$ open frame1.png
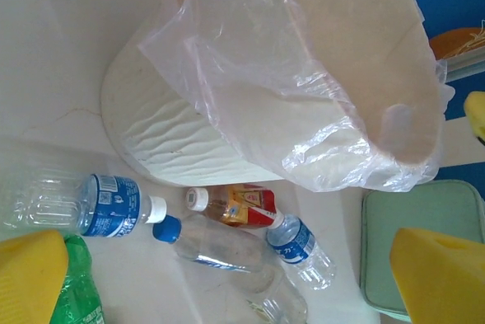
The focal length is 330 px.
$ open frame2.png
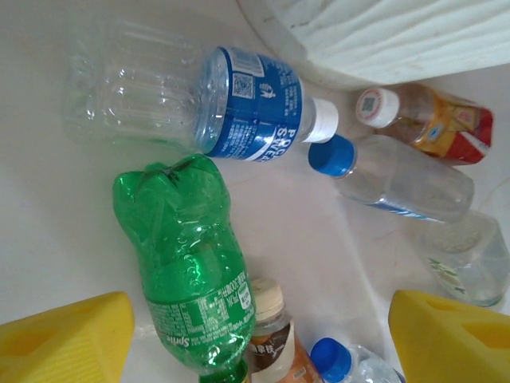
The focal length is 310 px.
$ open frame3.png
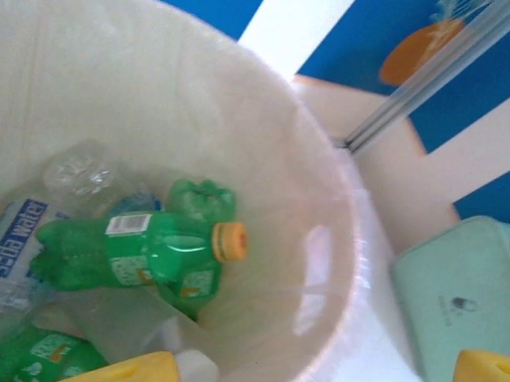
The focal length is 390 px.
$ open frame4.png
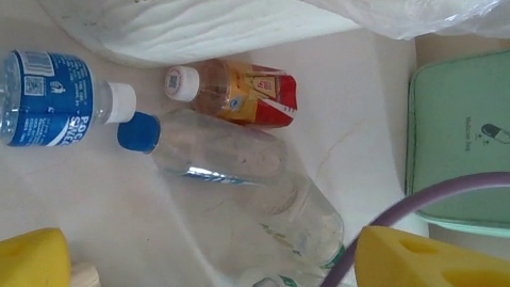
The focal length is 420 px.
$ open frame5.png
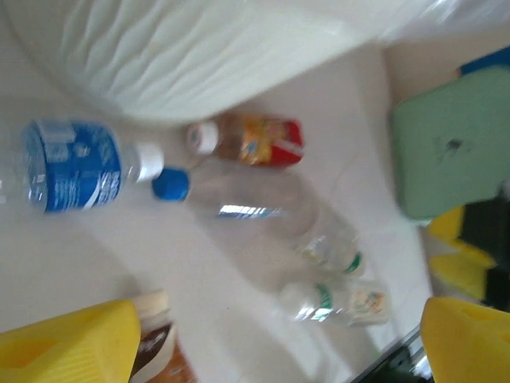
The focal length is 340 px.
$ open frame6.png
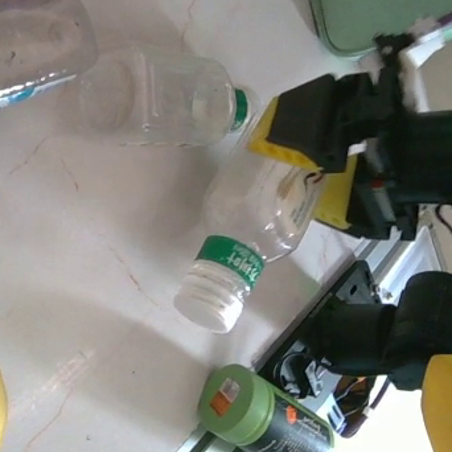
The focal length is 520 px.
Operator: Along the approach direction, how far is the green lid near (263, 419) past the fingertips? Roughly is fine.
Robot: 181 millimeters
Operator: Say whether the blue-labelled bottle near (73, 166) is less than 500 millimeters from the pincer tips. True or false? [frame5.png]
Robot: true
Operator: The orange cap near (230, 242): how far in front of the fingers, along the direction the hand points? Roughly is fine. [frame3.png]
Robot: 188 millimeters
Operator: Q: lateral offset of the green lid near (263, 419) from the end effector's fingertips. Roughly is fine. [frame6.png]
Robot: right by 37 millimeters
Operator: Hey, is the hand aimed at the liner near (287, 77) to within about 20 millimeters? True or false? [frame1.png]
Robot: false
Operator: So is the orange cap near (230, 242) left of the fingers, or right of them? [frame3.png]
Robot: left
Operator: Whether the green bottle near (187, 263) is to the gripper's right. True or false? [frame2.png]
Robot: false
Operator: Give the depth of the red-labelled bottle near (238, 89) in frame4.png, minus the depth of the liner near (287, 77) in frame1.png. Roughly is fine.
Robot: 194 millimeters
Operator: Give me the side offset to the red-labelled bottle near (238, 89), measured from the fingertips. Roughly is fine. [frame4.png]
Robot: right by 25 millimeters
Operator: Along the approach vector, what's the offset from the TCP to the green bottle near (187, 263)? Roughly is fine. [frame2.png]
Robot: 58 millimeters
